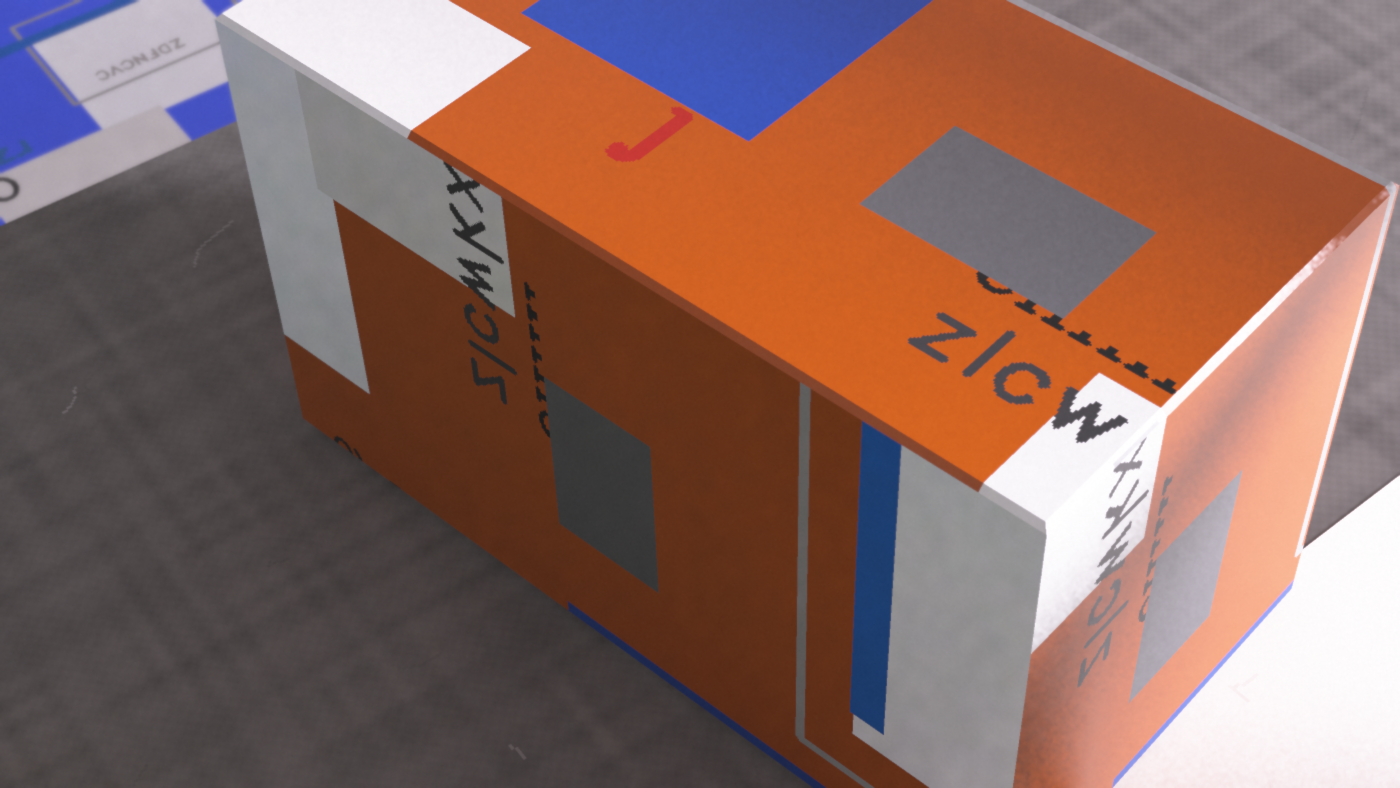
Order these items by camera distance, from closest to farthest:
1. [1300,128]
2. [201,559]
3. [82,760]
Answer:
[82,760]
[201,559]
[1300,128]

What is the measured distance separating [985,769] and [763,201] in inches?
2.78

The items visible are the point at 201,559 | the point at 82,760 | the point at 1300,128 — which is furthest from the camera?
the point at 1300,128

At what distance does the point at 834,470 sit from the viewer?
25.2 centimetres

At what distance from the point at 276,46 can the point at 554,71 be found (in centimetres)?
3.5

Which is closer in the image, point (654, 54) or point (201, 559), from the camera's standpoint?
point (654, 54)

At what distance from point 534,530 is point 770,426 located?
6.7 centimetres

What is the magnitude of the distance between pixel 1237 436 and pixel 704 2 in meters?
0.086

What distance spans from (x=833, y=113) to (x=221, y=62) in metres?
1.188

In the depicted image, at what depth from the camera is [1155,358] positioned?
24.7 centimetres

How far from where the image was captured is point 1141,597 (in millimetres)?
267

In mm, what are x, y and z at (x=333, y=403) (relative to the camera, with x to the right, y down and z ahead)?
(-53, 1, 336)

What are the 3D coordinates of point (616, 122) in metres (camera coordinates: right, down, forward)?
(-0.010, -0.032, 0.275)

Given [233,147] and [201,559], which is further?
[233,147]

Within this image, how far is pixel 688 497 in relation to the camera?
278mm

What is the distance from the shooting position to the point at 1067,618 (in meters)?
0.250

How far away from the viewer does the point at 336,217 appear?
300 mm

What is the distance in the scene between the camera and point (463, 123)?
0.276 metres

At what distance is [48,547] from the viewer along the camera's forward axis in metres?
0.333

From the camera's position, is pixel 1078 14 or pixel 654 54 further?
pixel 1078 14

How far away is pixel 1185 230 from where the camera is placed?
0.854ft

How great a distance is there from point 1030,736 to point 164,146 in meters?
1.167

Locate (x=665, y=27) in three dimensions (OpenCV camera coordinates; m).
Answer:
(-0.004, -0.046, 0.287)
